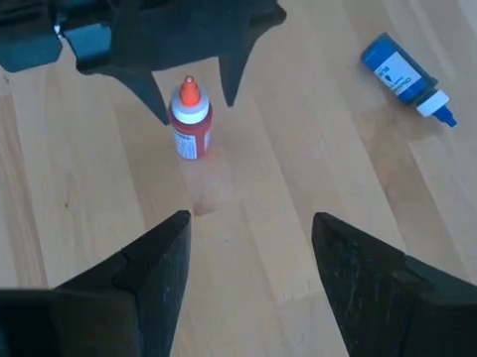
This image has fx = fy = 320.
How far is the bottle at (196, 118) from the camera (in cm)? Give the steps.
Real span ≈ 3.2 cm
Opposite edges: (170, 118), (212, 118)
Span in the image = 212 - 170 = 42 px
Distance = focal length × real span / span in the image = 320 × 3.2 / 42 = 24.4 cm
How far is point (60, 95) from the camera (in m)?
0.33
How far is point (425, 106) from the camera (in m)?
0.32
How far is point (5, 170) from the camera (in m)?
0.30
